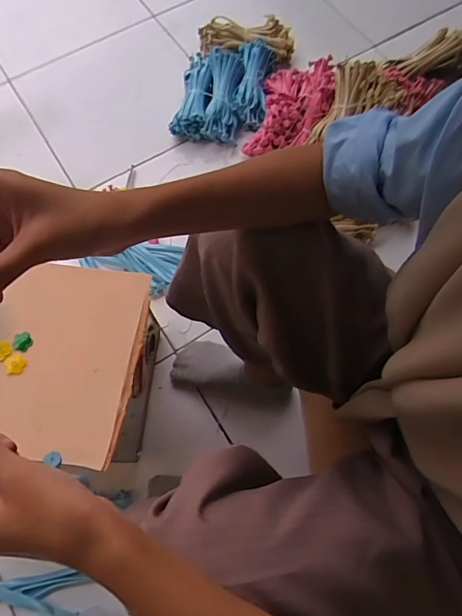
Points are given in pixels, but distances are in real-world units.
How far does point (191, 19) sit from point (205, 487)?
112.4 centimetres

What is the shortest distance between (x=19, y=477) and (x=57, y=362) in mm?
279

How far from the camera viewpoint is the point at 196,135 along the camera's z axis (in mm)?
867

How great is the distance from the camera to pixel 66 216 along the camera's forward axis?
25.0cm

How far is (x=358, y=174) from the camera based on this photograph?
327 mm

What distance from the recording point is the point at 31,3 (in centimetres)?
114.7

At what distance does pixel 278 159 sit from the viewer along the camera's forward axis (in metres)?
0.345

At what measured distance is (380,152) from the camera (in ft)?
1.045

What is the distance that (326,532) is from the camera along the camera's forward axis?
33.1 cm

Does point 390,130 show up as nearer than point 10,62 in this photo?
Yes

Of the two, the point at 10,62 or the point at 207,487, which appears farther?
the point at 10,62

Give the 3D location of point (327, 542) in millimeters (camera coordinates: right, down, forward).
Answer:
(75, 183, 327)

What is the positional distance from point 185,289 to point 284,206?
0.722 feet

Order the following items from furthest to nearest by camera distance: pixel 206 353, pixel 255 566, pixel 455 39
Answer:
pixel 455 39 → pixel 206 353 → pixel 255 566

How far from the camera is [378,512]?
36.7cm

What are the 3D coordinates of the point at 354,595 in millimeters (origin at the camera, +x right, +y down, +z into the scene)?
(94, 219, 320)

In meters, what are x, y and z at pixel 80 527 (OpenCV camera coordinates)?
(-0.083, 0.121, 0.232)

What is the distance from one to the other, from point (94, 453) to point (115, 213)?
29.9cm

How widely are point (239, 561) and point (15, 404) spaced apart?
32.5 cm

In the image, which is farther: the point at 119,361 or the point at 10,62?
the point at 10,62

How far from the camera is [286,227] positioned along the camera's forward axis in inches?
14.62

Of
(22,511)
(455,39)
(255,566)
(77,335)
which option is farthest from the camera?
(455,39)

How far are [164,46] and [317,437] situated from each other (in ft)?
3.311
